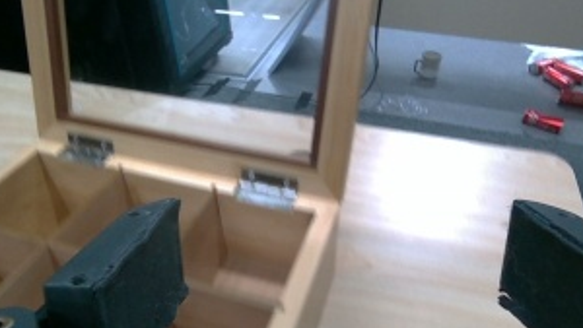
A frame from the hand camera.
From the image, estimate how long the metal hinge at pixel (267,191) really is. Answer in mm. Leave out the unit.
39
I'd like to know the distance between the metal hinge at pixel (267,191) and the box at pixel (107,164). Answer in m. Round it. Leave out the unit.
0.11
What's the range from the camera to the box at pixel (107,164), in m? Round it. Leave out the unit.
0.29
